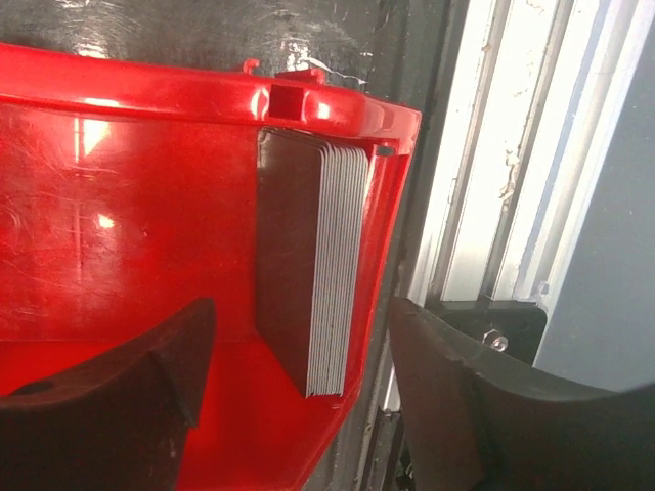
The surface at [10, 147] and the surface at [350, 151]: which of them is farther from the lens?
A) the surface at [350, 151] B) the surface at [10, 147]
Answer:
B
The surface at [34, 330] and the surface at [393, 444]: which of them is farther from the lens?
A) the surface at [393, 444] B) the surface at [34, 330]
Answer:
A
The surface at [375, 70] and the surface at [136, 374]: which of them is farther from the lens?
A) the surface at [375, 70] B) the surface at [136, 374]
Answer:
A
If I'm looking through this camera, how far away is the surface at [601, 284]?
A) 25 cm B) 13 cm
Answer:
A
